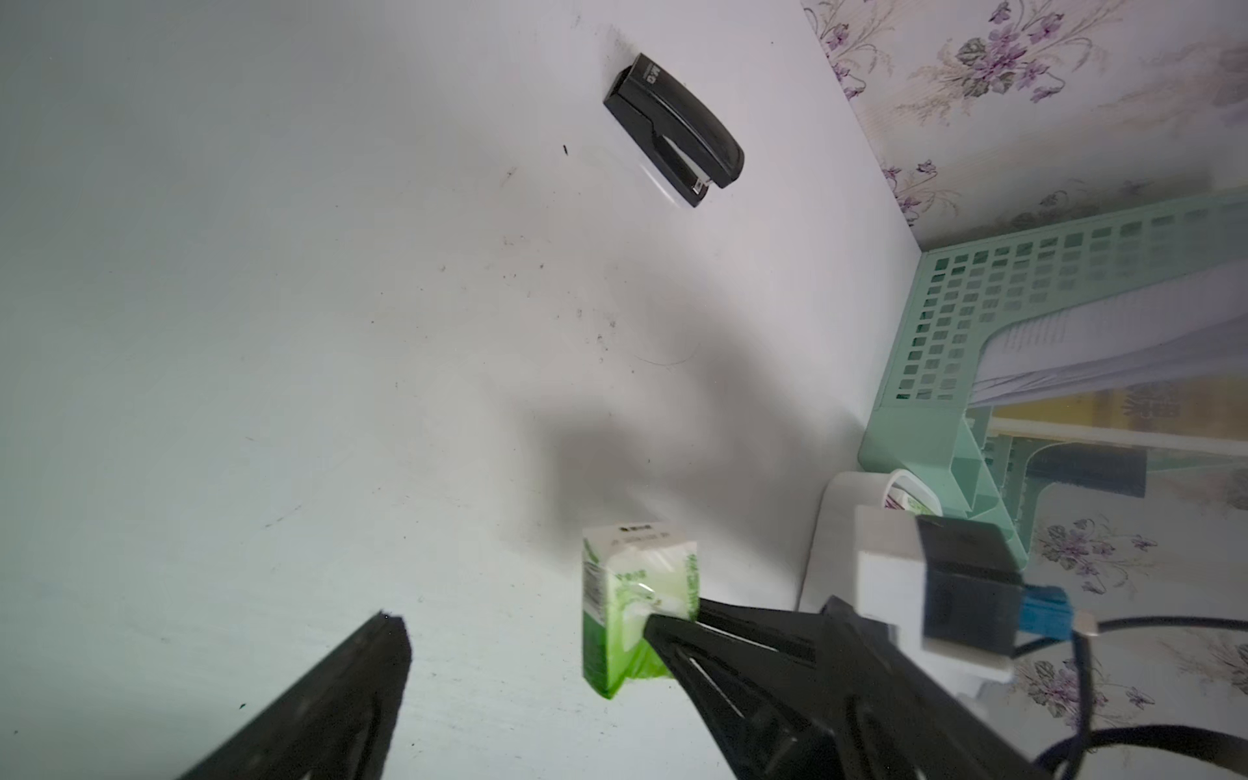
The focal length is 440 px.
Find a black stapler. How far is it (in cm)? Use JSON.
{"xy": [665, 117], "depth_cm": 29.6}
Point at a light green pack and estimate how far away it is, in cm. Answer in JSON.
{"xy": [639, 564], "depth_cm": 20.9}
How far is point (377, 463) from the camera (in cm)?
22.3
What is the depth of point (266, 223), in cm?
19.9
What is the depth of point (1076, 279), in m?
0.463
